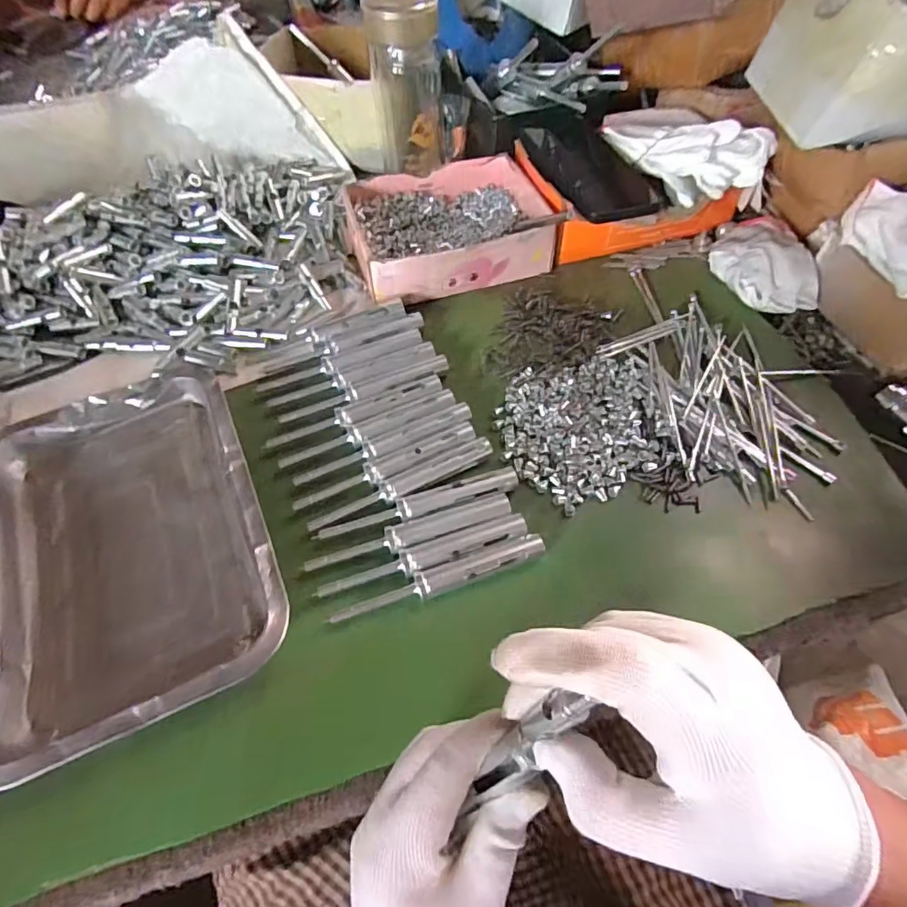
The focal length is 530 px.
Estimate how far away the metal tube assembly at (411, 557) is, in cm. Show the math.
Edge pixels: (315, 597), (524, 521)
Real size ≈ 14.9 cm
Apparent size = √((524 − 315)² + (597 − 521)²) = 222 px
Distance from the camera = focal length × real size ÷ apparent size = 530 × 14.9 ÷ 222 = 35.6 cm
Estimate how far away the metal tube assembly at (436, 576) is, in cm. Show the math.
Edge pixels: (329, 622), (542, 539)
Real size ≈ 14.9 cm
Apparent size = √((542 − 329)² + (622 − 539)²) = 229 px
Distance from the camera = focal length × real size ÷ apparent size = 530 × 14.9 ÷ 229 = 34.5 cm
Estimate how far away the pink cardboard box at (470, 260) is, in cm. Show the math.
Edge pixels: (351, 247), (552, 211)
Real size ≈ 19.8 cm
Apparent size = √((552 − 351)² + (247 − 211)²) = 204 px
Distance from the camera = focal length × real size ÷ apparent size = 530 × 19.8 ÷ 204 = 51.4 cm
